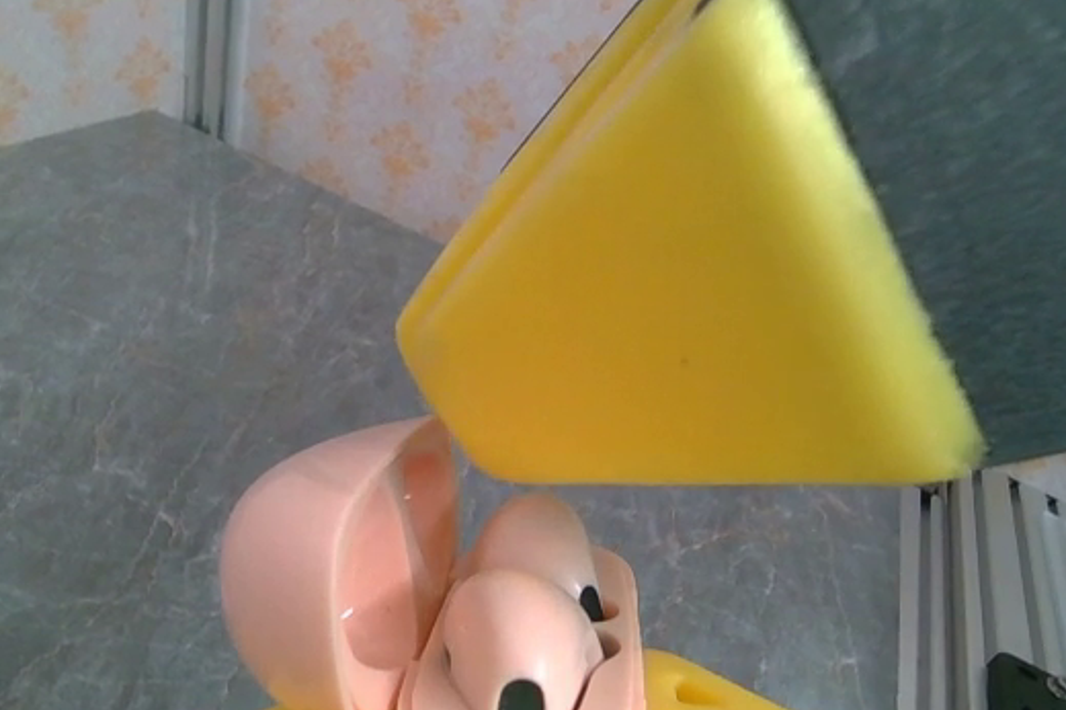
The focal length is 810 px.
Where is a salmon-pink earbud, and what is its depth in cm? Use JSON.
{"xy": [523, 649], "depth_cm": 6.1}
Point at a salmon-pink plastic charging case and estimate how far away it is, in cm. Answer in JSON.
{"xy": [359, 618], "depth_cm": 6.7}
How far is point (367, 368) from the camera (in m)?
0.514
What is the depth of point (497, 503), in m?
0.450
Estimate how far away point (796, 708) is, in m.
0.395
